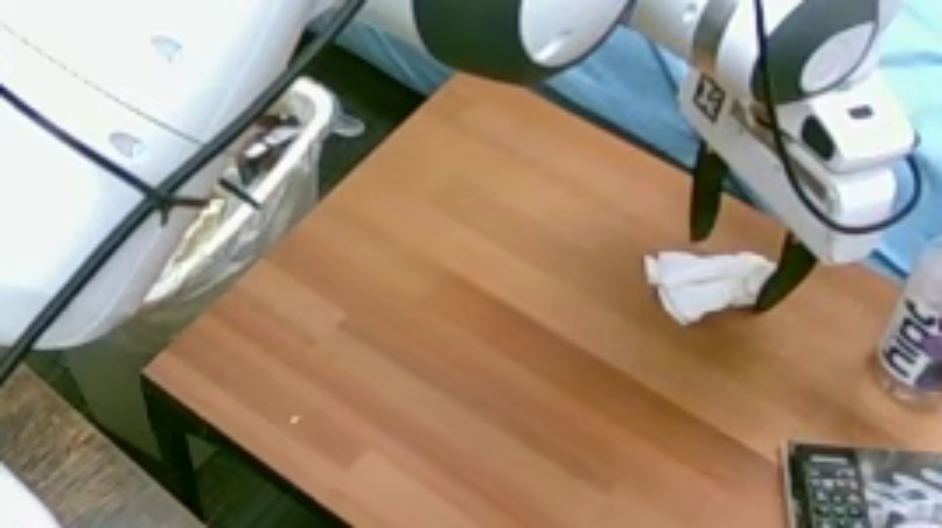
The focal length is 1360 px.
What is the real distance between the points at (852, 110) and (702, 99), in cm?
15.0
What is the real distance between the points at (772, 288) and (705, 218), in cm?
9.0
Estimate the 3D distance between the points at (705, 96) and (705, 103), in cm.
0.6
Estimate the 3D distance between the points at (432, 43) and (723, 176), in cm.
62.2
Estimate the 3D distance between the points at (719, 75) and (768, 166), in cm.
16.4
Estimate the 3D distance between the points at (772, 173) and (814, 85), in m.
0.157
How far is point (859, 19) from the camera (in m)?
0.824
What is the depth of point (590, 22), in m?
0.491
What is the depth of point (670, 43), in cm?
87.1
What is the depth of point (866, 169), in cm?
90.5
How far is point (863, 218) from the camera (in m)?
0.920
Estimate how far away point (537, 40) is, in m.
0.487
